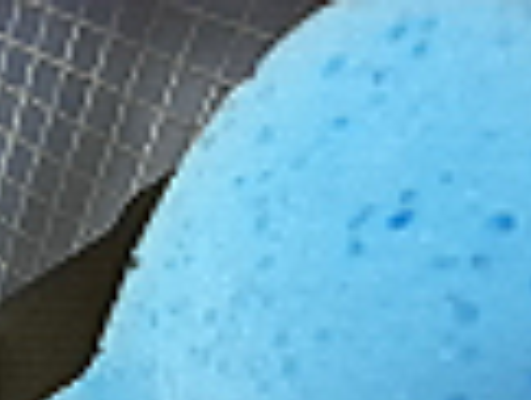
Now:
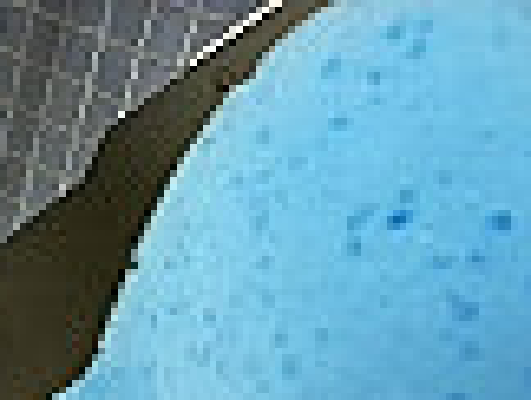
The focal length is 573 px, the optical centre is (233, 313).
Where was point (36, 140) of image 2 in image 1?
[59, 186]
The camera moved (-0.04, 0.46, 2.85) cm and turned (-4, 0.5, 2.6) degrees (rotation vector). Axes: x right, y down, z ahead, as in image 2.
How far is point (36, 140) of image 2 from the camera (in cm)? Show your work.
Same point in image 1: (59, 186)
Lens distortion: small
Without the rotation = (59, 186) rotated by (4, -0.5, -2.6) degrees = (44, 151)
Parallax in y = 151 − 140 = 11 px
Pixels from centre = 151 − 313 = -162 px
Depth = (focal length × move down − pixels from centre × move ahead) ÷ parallax = (573 × 0.46 − (-162) × 2.85) ÷ 11 = (263.58 − (-461.7)) ÷ 11 = 725.28 ÷ 11 = 65.9 cm
